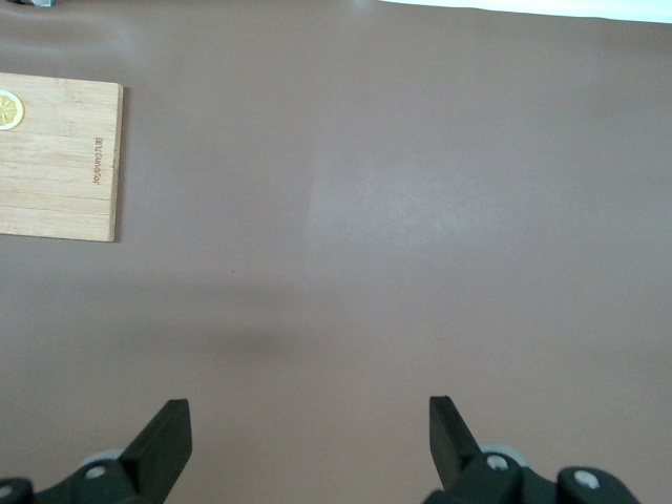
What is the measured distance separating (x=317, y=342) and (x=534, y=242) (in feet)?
1.226

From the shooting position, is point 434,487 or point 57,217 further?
point 434,487

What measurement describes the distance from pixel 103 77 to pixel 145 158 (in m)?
0.139

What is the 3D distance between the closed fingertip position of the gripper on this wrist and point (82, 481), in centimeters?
8.3

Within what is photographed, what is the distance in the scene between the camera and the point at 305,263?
2.063 ft

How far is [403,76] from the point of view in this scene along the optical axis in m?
0.621

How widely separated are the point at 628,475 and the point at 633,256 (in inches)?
13.77

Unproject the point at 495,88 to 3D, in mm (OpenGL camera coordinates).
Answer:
(242, 255, -623)

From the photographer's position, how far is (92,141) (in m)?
0.602

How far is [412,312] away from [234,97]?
1.409 feet

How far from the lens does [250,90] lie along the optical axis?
2.031 ft

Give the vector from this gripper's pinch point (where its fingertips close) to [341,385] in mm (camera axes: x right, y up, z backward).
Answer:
(16, -147, -472)

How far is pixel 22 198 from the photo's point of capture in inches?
23.61

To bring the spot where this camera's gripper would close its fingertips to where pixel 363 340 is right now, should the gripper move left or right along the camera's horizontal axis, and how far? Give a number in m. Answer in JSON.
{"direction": "right", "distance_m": 0.050}

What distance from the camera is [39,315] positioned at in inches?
24.64

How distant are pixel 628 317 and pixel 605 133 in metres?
0.291

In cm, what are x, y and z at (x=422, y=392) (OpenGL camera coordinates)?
(13.2, -21.8, -63.7)

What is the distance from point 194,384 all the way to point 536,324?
54.3 centimetres

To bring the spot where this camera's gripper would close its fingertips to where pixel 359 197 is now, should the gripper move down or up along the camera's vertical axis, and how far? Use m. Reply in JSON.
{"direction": "up", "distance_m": 0.145}

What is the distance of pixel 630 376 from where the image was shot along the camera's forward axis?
2.098 feet

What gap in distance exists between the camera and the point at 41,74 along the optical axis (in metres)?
0.614

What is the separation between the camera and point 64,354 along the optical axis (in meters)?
0.629

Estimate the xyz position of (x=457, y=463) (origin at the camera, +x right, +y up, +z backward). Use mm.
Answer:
(34, -60, -115)
